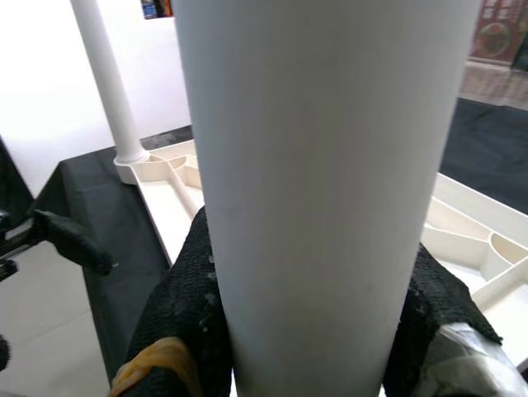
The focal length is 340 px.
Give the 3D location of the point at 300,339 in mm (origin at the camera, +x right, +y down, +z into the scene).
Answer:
(6, 24, 54)

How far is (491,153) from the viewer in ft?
1.630

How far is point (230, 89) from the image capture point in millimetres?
48

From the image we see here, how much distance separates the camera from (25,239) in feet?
0.806

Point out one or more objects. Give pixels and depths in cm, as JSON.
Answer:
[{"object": "tube", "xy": [321, 166], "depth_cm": 5.0}]

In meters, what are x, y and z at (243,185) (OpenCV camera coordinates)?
(-0.003, -0.002, 0.054)

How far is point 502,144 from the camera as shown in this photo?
1.707 feet

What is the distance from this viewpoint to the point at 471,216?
350 mm

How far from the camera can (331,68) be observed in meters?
0.044

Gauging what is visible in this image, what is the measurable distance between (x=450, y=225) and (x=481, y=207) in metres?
0.038

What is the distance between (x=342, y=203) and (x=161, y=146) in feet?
1.761

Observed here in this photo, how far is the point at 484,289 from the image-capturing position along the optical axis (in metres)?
0.271

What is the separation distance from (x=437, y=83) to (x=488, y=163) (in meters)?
0.511

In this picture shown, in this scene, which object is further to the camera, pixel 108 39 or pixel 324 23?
pixel 108 39

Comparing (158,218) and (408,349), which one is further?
(158,218)

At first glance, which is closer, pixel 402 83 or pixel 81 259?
pixel 402 83

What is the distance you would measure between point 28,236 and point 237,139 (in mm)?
262

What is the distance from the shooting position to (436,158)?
2.16 inches
